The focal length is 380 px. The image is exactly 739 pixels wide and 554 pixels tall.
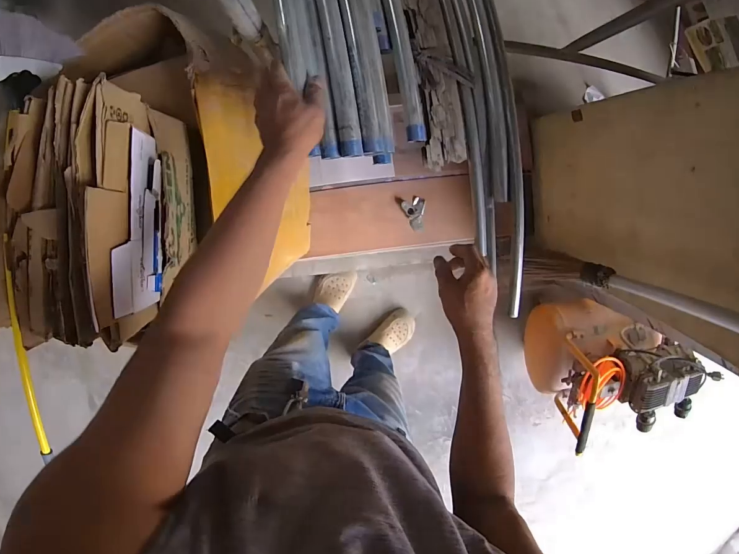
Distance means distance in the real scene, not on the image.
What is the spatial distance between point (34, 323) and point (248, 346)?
1050 mm

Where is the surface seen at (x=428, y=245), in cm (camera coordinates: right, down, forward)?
(18.7, -9.9, 118.2)

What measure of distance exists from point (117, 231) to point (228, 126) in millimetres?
339

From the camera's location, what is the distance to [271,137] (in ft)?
1.432

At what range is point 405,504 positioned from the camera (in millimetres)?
278

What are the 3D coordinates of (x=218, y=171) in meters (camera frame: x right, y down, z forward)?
(-0.261, -0.191, 0.618)

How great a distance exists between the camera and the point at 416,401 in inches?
60.70

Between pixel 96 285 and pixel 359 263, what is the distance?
3.013 feet

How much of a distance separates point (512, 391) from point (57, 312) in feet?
5.357

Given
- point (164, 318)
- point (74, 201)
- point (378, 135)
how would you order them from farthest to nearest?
point (378, 135) > point (74, 201) > point (164, 318)

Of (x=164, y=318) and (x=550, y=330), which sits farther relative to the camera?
(x=550, y=330)

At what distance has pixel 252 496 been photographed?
22.4cm

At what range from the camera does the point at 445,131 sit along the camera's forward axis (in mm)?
625

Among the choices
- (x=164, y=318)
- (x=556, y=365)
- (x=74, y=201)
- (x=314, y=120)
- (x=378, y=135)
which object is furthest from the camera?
(x=556, y=365)

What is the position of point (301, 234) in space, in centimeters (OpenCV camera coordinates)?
(-18.5, -11.8, 103.4)

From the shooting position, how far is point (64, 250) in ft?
1.157

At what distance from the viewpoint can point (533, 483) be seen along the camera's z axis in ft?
5.589

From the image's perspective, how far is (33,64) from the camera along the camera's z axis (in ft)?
1.054

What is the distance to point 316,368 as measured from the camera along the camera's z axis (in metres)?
0.764

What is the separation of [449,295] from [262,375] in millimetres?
365

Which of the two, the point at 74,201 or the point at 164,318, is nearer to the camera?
the point at 164,318

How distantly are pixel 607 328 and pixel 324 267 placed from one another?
0.977 meters

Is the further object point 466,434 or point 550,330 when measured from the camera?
point 550,330
